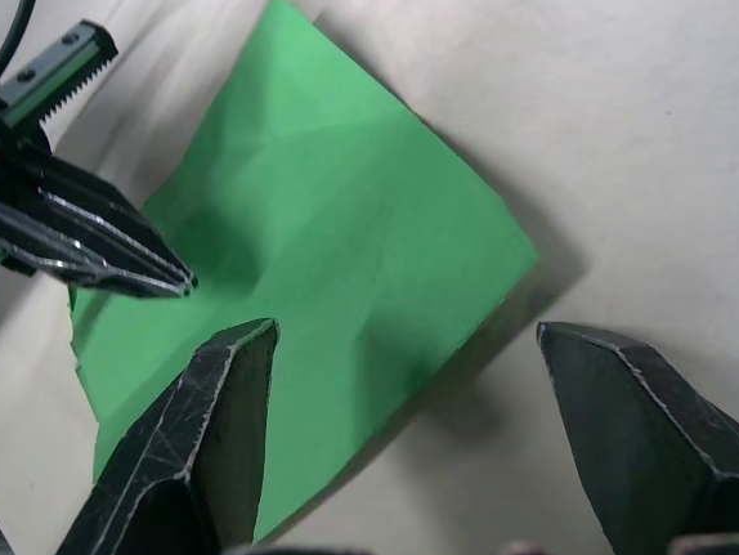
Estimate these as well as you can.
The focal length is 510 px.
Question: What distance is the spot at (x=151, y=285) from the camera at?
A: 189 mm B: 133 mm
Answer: B: 133 mm

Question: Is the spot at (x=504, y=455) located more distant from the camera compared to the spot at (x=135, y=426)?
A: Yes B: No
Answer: A: Yes

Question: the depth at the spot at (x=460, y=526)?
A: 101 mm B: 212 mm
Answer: A: 101 mm

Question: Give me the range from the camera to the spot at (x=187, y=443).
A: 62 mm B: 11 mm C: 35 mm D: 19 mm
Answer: A: 62 mm

